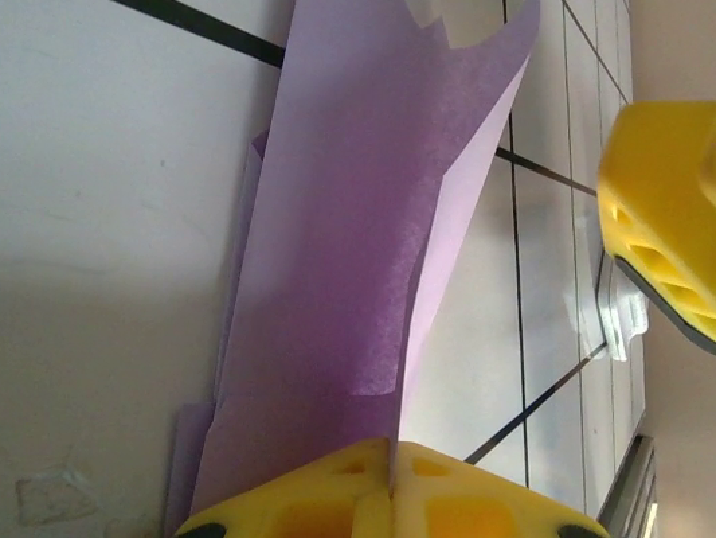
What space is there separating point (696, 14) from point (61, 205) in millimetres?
672

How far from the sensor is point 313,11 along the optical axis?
10.2 centimetres

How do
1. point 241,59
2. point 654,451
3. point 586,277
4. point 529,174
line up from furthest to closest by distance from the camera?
point 654,451
point 586,277
point 529,174
point 241,59

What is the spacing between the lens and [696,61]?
1.787 feet

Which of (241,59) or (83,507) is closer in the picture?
(83,507)

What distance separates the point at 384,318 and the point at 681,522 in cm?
64.6

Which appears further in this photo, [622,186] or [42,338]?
[622,186]

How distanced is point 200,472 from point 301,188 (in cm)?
4.9

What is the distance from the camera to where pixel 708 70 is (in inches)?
21.23

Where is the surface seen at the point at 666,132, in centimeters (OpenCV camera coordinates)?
(5.5, -2.4, 9.3)

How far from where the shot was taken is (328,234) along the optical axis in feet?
0.330

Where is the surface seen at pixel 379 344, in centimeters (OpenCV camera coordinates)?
(0.5, 1.6, 11.0)

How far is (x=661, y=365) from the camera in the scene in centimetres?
57.1

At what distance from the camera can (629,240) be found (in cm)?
10.7

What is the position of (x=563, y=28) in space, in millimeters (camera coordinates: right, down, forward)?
(112, -130, 285)

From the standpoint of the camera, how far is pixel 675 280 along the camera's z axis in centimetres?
10.8

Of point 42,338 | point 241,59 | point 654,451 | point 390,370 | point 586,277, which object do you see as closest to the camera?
point 42,338

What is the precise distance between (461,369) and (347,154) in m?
0.082

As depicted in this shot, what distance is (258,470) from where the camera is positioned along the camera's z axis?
0.281 feet

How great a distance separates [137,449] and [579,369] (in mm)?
267

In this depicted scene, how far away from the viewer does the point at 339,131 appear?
103 millimetres

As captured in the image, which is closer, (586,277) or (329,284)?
(329,284)
